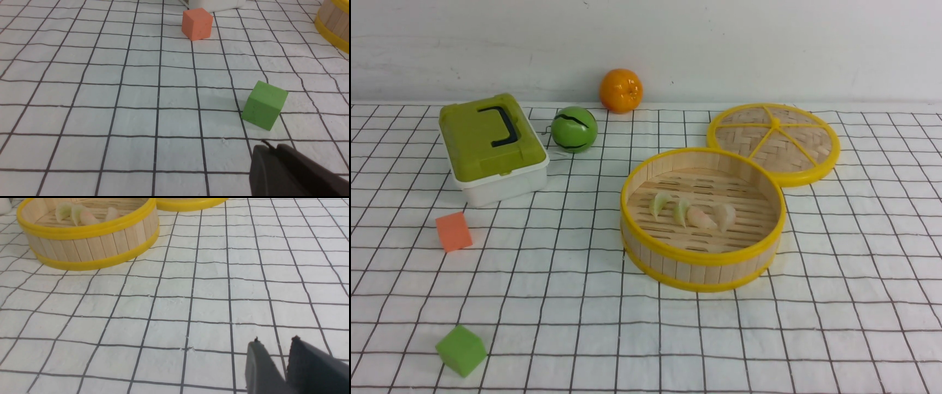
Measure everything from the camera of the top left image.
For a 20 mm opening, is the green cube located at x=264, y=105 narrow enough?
no

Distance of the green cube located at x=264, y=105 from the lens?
Depth: 25 cm.

